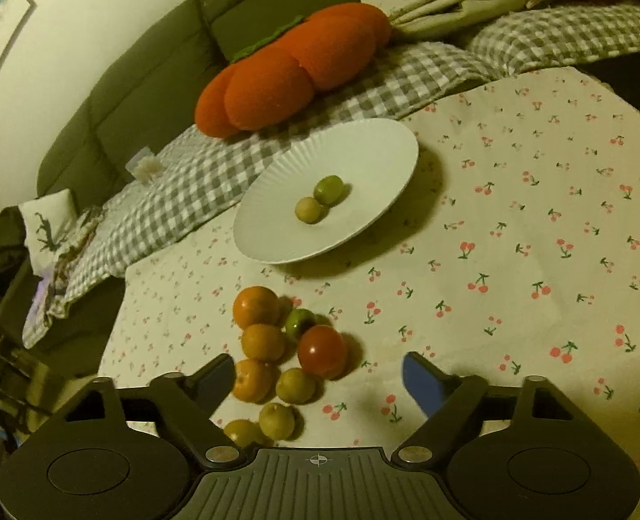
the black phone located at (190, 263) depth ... Not in the image
red tomato (x, y) ... (323, 351)
farther from viewpoint pixel (292, 297) vs pixel (318, 405) ... Pixel (292, 297)
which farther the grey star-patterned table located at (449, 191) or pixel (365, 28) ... Not in the image
